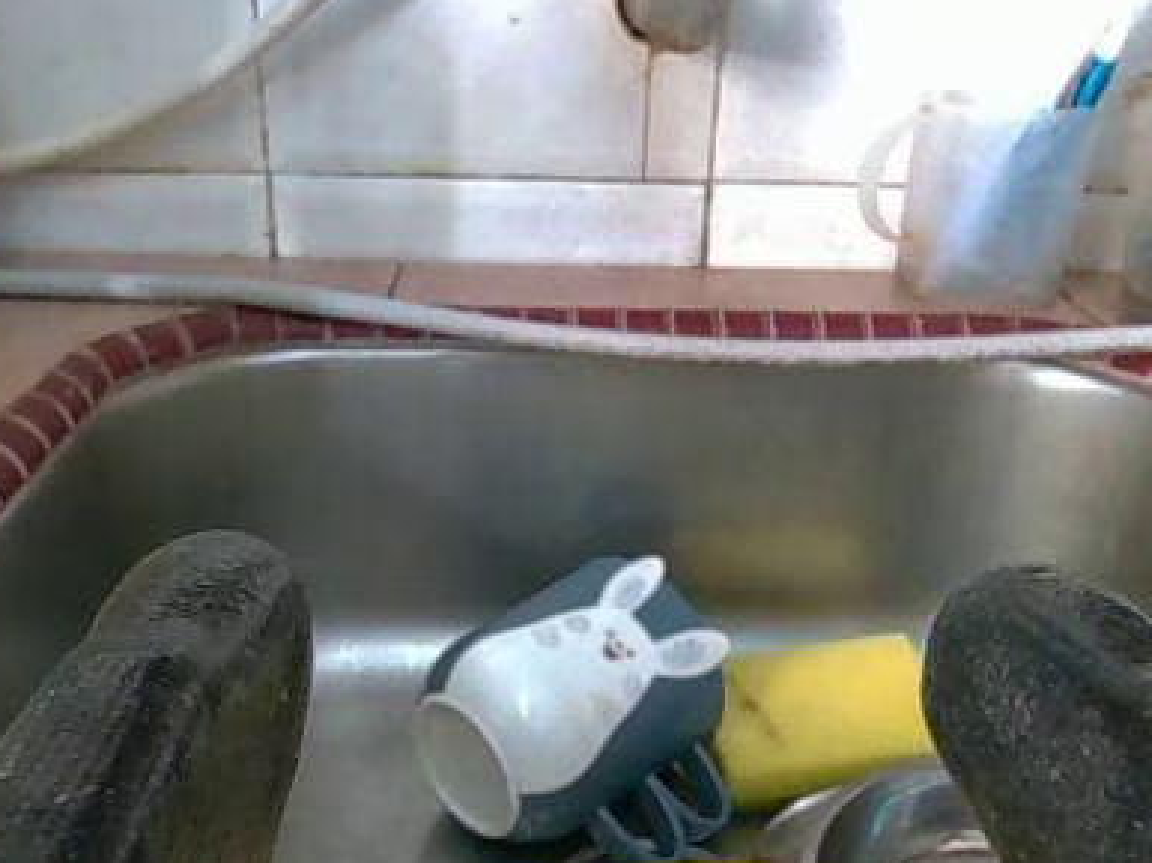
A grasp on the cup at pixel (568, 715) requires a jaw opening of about 0.111 metres.
